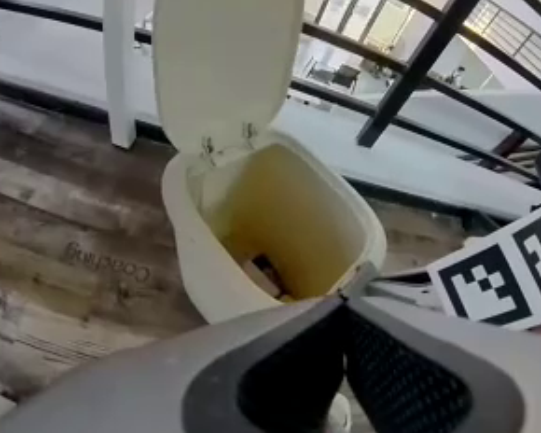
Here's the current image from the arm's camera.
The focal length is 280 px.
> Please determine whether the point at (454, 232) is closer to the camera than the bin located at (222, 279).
No
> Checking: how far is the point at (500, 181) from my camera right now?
107.3 centimetres
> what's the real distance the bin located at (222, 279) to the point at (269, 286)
33.7 centimetres
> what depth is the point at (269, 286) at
62.2 centimetres
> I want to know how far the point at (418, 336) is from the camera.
7.5 centimetres
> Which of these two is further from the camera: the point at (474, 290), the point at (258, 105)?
The point at (258, 105)
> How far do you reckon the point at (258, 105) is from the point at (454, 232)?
99.6 centimetres
